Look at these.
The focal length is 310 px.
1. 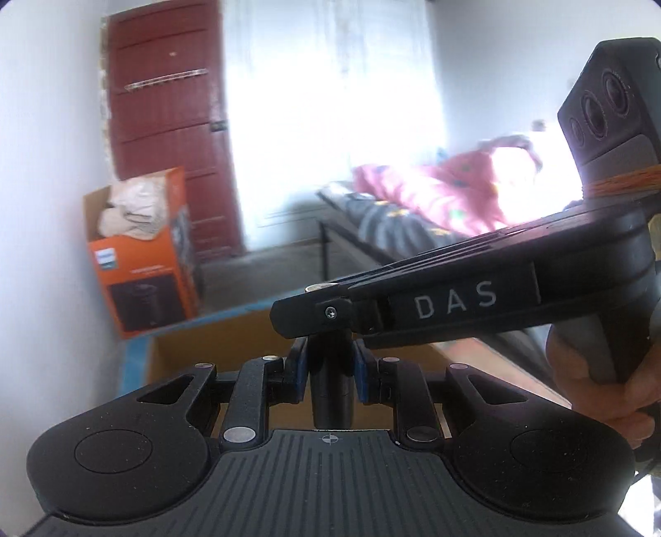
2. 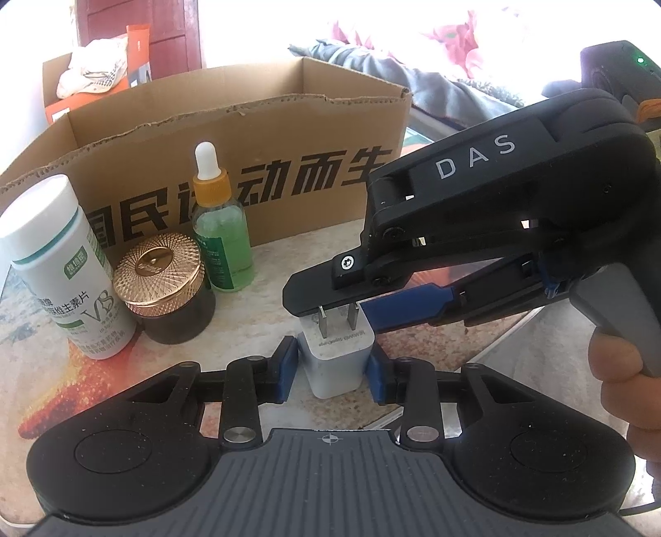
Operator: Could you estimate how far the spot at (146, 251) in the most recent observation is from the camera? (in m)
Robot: 0.16
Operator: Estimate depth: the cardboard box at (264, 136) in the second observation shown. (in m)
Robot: 0.17
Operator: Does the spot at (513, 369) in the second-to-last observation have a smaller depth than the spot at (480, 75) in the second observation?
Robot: yes
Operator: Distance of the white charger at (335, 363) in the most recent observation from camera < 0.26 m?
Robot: yes
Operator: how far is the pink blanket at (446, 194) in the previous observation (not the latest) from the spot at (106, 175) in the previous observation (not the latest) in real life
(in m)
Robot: 1.83
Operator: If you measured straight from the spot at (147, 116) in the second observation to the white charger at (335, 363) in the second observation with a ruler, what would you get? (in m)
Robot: 0.34
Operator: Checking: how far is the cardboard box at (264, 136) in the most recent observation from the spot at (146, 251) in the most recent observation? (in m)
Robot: 0.10
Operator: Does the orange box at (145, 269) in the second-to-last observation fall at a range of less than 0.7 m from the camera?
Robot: no
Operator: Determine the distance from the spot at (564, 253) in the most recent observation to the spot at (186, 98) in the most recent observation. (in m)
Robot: 0.37
